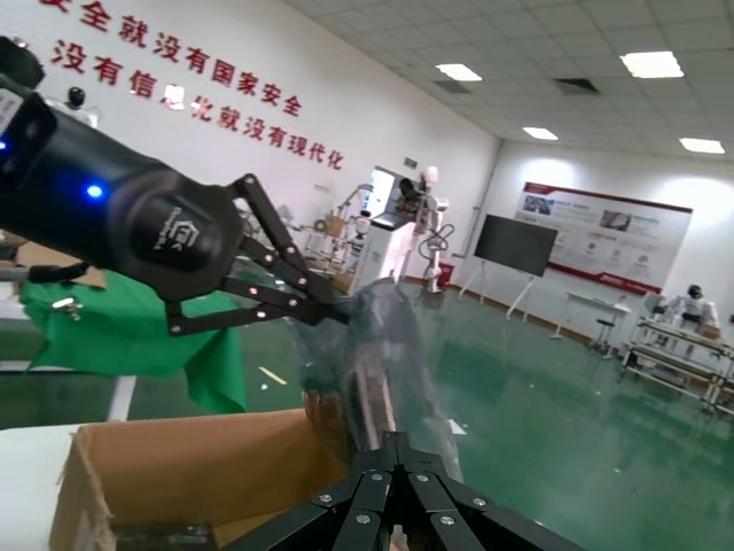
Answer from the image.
**Question:** If you stretched a string from the spot at pixel (x=536, y=320) straight to the spot at pixel (x=146, y=41), how long would it be? Give it in meters. Round it.
**Answer:** 6.9 m.

**Question:** Checking: how far is the spot at pixel (x=689, y=395) from my camera right now? Give it in meters. Round it.
**Answer:** 5.7 m.

**Question:** Camera distance of the spot at pixel (x=666, y=414)? Give it in meters. Round it.
**Answer:** 4.8 m.

**Question:** What's the distance between the spot at pixel (x=666, y=414) and the spot at pixel (x=349, y=133)? Give it in meters. Round it.
**Answer:** 5.4 m.

**Question:** Distance of the spot at pixel (x=349, y=133) from camera < 9 m? Answer yes or no.
**Answer:** Yes.

**Question:** Which of the spot at pixel (x=629, y=401) and the spot at pixel (x=536, y=320) is at the front, depth-wise?
**Answer:** The spot at pixel (x=629, y=401).

**Question:** What distance separates the spot at pixel (x=221, y=44) from the camera? Give it in meters. Round it.
**Answer:** 5.6 m.

